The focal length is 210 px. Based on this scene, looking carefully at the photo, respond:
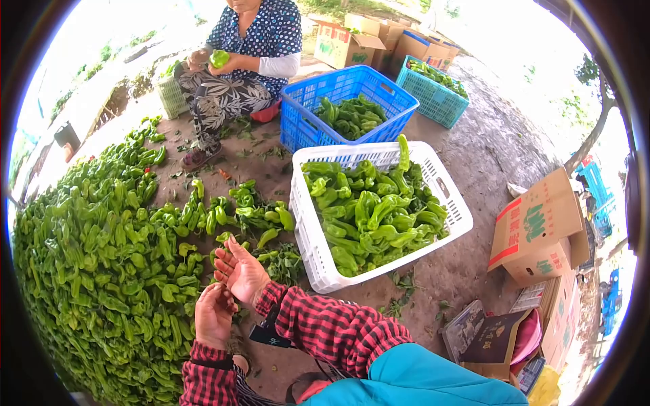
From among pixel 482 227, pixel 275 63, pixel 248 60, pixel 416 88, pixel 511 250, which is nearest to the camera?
pixel 248 60

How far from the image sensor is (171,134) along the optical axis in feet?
3.254

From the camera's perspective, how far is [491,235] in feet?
3.287

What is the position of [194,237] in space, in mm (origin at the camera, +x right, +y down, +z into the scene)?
(-566, 143, 766)

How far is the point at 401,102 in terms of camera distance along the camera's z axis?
3.349 feet

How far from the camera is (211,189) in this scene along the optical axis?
866 millimetres

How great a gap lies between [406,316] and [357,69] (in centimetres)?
128.5

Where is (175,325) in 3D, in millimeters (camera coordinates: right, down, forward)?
(-580, 471, 547)

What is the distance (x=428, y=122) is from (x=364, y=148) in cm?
107.5

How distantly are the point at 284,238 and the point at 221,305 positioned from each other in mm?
482

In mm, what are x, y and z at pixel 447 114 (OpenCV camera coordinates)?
(952, -701, 1294)

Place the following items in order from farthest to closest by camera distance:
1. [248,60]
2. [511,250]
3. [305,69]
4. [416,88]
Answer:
[305,69] > [416,88] > [511,250] > [248,60]

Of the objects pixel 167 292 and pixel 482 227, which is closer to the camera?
pixel 167 292

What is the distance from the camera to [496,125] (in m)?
1.753

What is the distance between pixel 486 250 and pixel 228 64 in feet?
5.114

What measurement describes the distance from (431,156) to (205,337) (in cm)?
96.2

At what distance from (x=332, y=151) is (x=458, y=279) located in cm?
89.6

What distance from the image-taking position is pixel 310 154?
2.105ft

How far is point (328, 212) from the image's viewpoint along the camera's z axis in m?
0.646

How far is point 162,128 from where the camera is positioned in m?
0.984

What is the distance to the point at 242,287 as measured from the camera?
12.21 inches

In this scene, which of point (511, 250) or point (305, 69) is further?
point (305, 69)

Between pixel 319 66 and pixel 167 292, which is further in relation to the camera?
pixel 319 66
